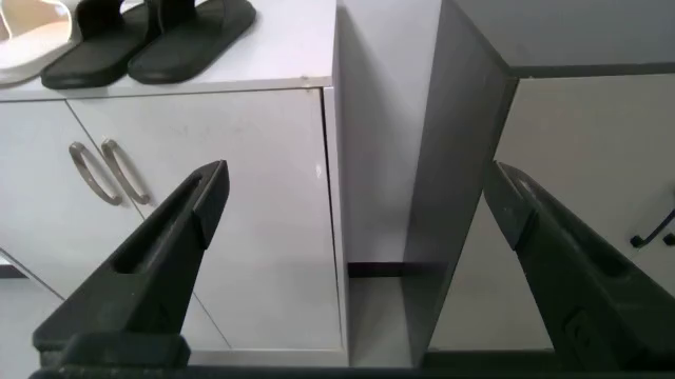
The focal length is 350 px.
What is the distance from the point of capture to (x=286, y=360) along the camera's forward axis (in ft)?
2.470

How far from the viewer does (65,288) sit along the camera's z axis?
57.1 centimetres

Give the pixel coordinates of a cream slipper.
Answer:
(21,47)

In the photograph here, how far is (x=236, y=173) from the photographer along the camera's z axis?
39.8 centimetres
